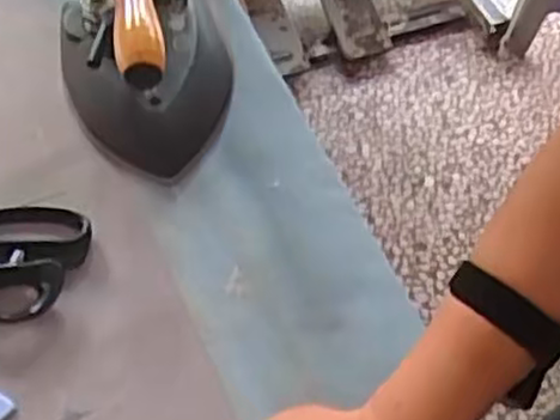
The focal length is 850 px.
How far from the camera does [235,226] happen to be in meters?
0.63

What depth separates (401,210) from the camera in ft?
5.47

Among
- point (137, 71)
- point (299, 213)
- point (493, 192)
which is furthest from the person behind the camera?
point (493, 192)

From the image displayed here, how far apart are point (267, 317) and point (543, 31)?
62.67 inches

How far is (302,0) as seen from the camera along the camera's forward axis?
6.584 feet

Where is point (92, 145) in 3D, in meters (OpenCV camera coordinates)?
(-0.143, -0.051, 0.673)

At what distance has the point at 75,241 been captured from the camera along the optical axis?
0.61 meters

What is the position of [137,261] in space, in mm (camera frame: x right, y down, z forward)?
(-99, 35, 615)

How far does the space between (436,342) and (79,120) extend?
0.36 meters

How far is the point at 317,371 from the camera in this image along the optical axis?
1.897ft

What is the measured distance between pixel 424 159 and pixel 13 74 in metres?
1.15

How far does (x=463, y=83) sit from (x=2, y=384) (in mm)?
1500

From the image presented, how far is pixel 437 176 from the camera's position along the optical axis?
1.71 m

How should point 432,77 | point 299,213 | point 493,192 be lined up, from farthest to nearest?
point 432,77 → point 493,192 → point 299,213

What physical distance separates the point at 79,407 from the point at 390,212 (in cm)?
115.6

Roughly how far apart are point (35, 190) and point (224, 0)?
244mm

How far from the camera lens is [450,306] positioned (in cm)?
45.4

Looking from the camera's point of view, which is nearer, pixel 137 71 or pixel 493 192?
pixel 137 71

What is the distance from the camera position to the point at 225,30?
29.13 inches

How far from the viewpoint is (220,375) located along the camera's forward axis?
0.57m

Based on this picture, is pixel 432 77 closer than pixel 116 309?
No

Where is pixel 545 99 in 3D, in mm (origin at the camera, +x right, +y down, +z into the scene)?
(598, -247, 1865)

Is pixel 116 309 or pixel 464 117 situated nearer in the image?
pixel 116 309
